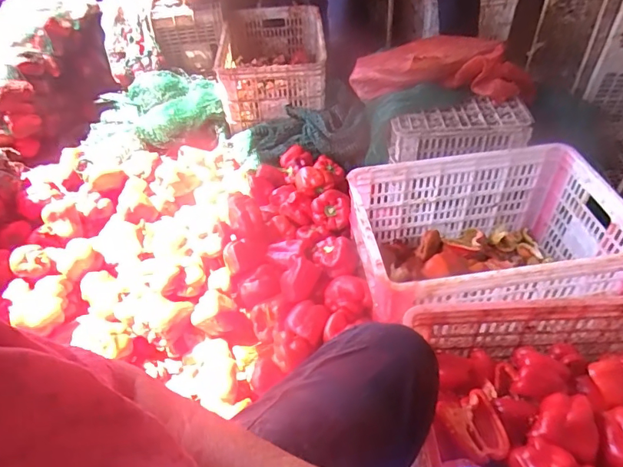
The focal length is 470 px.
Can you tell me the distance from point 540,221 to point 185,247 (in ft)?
2.871

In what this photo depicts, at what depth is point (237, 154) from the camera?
4.759 feet

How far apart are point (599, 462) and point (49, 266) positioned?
1173mm

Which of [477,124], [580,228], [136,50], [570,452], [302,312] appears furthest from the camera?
[136,50]

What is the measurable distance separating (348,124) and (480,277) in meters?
0.744

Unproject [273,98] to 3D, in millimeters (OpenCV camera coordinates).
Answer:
(-124, -442, 1537)

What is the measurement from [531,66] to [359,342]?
1.813 meters

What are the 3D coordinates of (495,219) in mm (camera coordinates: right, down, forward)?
(465, -36, 1211)

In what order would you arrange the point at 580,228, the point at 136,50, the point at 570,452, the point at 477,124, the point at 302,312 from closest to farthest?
the point at 570,452 → the point at 302,312 → the point at 580,228 → the point at 477,124 → the point at 136,50

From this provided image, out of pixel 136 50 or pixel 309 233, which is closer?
pixel 309 233

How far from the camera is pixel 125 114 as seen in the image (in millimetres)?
1608

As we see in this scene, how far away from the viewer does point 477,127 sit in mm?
1173

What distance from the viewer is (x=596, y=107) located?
1.515 m

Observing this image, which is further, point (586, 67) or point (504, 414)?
point (586, 67)

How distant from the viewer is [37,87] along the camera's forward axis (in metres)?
1.577

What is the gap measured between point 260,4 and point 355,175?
1.107 m

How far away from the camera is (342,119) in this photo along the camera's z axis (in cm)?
148.1

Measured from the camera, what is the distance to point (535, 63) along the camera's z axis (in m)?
1.925

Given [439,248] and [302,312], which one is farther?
[439,248]

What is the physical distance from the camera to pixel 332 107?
151.5cm

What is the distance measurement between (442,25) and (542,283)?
4.451 feet

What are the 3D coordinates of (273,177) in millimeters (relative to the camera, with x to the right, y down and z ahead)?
(-111, -160, 1348)

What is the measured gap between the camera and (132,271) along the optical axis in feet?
3.681
